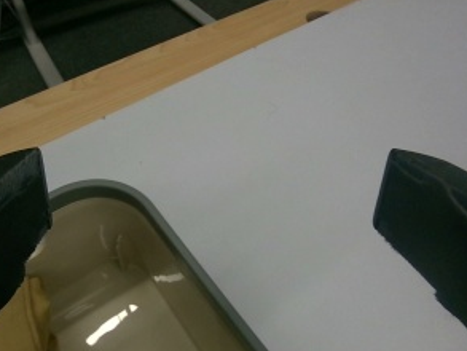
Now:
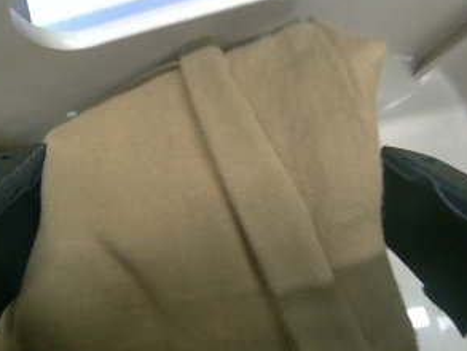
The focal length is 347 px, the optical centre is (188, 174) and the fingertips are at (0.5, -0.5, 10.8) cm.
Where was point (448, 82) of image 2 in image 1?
[139, 268]
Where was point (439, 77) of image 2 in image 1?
[135, 266]
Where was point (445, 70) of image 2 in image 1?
[135, 263]
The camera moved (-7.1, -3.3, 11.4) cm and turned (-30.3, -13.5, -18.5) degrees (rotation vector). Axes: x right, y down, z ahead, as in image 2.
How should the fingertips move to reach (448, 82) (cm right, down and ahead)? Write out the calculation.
In image 1: (139, 268)
Lens distortion: small
With the camera's turn undone = (139, 268) rotated by (30.3, 13.5, 18.5) degrees = (225, 75)
Shift in x = 225 - 448 = -223 px
Pixels from centre = 225 - 188 = 37 px
Depth = (focal length * move right - pixels from centre * move ahead) / shift = (347 * (-7.1) - 37 * 11.4) / (-223) = (-2463.7 - 421.8) / (-223) = -2885.5 / (-223) = 12.9 cm
Right of the camera ~ 9.8 cm
Down from the camera ~ -3.5 cm
Offset = (right, down, depth) - fingertips = (9.8, -3.5, 12.9) - (0.5, -0.5, 10.8) = (9.3, -3.0, 2.1) cm
Would the fingertips close on that exact spot? no
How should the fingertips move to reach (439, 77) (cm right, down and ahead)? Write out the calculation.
In image 1: (135, 266)
Lens distortion: small
With the camera's turn undone = (135, 266) rotated by (30.3, 13.5, 18.5) degrees = (222, 72)
Shift in x = 222 - 439 = -217 px
Pixels from centre = 222 - 188 = 34 px
Depth = (focal length * move right - pixels from centre * move ahead) / shift = (347 * (-7.1) - 34 * 11.4) / (-217) = (-2463.7 - 387.6) / (-217) = -2851.3 / (-217) = 13.1 cm
Right of the camera = (x - centre x) * depth / focal length = (439 - 188) * 13.1 / 347 = 9.5 cm
Down from the camera = (y - centre y) * depth / focal length = (77 - 174) * 13.1 / 347 = -3.7 cm
Offset = (right, down, depth) - fingertips = (9.5, -3.7, 13.1) - (0.5, -0.5, 10.8) = (9.0, -3.2, 2.3) cm
Would the fingertips close on that exact spot? no
